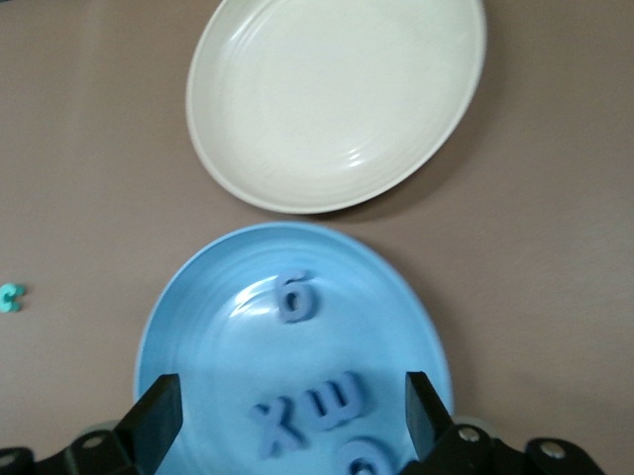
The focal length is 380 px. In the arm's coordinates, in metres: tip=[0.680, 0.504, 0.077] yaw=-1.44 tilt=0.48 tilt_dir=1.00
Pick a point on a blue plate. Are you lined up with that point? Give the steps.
Blue plate: pixel (230, 327)
Going straight down, the gripper lands at: (343, 358)
Gap right in the image ≈ -0.077 m
Gap up in the image ≈ 0.018 m
Image right, in the arm's axes = (cos(yaw), sin(yaw)) = (cos(-1.44), sin(-1.44)) = (0.130, -0.991)
Image up, in the arm's axes = (-sin(yaw), cos(yaw)) = (0.991, 0.130)
Move = gap right × image right + gap up × image up = -0.077 × (0.130, -0.991) + 0.018 × (0.991, 0.130) = (0.008, 0.079) m
New position = tip + move = (0.680, 0.504) + (0.008, 0.079) = (0.688, 0.583) m
Length of the move = √(0.008² + 0.079²) = 0.079 m
Lined up (within 0.02 m)? 0.079 ≥ 0.02, so no
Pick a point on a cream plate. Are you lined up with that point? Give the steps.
Cream plate: pixel (322, 101)
Going straight down, the gripper lands at: (343, 358)
Gap right in the image ≈ -0.009 m
Gap up in the image ≈ 0.169 m
Image right, in the arm's axes = (cos(yaw), sin(yaw)) = (cos(-1.44), sin(-1.44)) = (0.130, -0.991)
Image up, in the arm's axes = (-sin(yaw), cos(yaw)) = (0.991, 0.130)
Move = gap right × image right + gap up × image up = -0.009 × (0.130, -0.991) + 0.169 × (0.991, 0.130) = (0.166, 0.031) m
New position = tip + move = (0.680, 0.504) + (0.166, 0.031) = (0.846, 0.535) m
Length of the move = √(0.166² + 0.031²) = 0.169 m
Lined up (within 0.02 m)? 0.169 ≥ 0.02, so no
